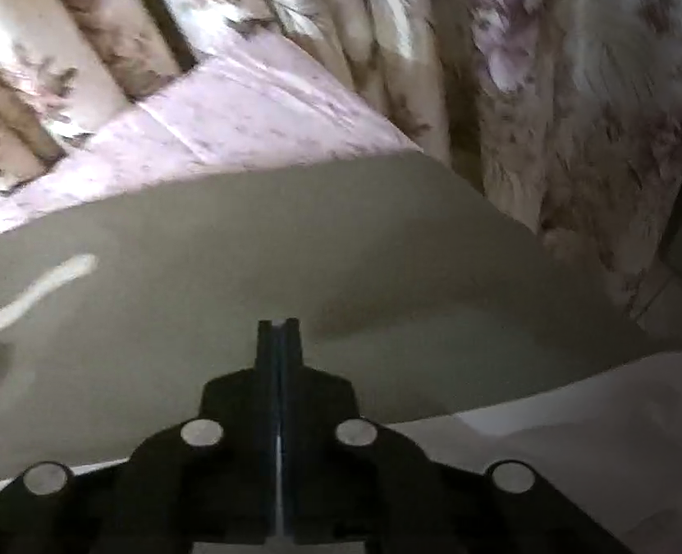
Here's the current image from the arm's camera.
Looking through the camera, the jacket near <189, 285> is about 17.1 centimeters away.
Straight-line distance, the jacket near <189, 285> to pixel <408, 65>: 26.6 centimeters.
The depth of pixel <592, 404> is 13.3 centimeters.
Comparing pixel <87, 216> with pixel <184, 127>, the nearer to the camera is pixel <87, 216>.
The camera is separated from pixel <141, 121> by 26.6 centimeters.
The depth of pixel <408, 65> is 35.4 centimeters.
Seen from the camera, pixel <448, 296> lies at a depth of 16.2 centimeters.
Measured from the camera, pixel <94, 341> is 16.3 centimeters away.
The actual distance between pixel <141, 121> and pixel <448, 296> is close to 20.6 centimeters.
